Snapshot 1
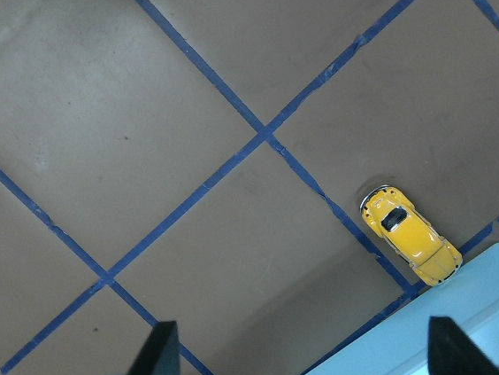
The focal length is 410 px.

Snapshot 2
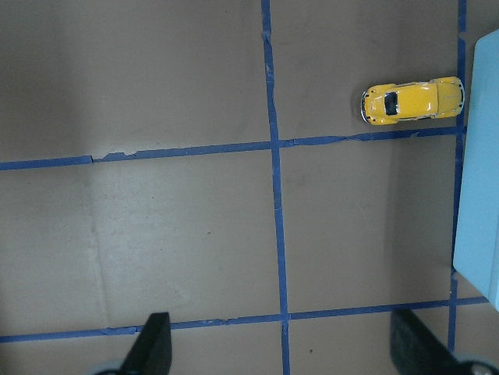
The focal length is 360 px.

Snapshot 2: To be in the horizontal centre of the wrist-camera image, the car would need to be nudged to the left.
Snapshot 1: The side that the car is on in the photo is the right.
